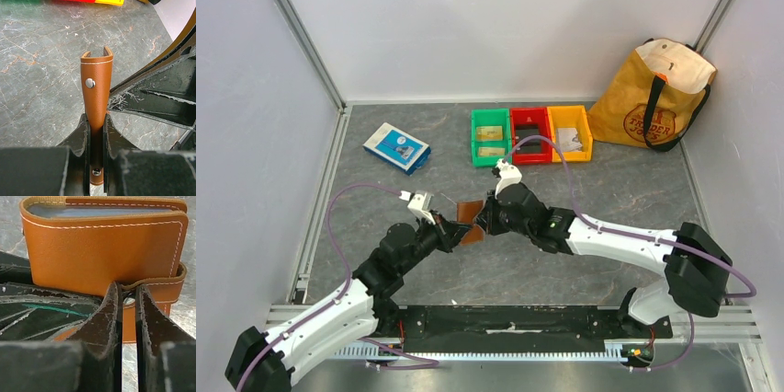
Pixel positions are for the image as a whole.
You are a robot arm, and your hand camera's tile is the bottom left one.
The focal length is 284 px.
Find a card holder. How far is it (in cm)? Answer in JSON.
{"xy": [103, 246], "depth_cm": 12.7}
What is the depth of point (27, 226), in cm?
11.8
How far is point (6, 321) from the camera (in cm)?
15.3
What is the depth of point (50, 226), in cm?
11.6
